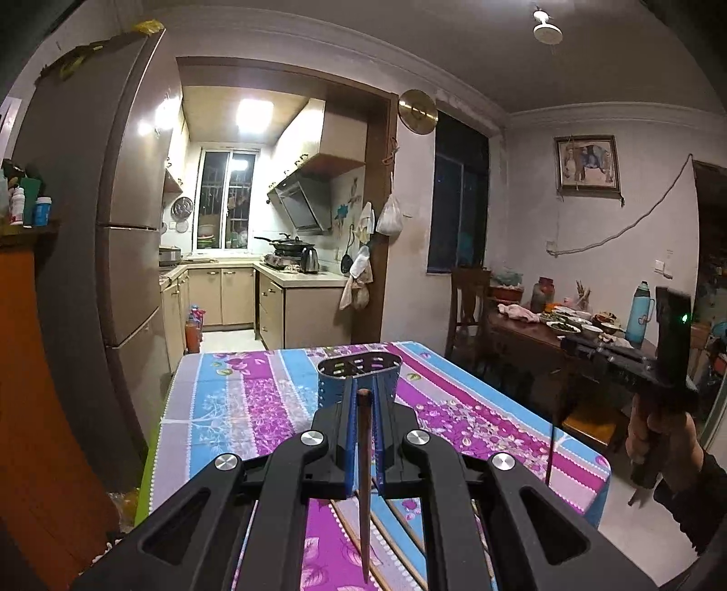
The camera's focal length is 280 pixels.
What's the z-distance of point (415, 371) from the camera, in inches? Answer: approximately 29.4 in
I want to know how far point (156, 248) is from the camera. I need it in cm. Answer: approximately 95.8 cm
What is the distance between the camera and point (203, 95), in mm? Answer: approximately 1553 mm
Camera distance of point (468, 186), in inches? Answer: approximately 83.8 in
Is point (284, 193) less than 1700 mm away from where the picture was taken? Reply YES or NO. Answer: NO
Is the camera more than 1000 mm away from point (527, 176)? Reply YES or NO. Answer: YES
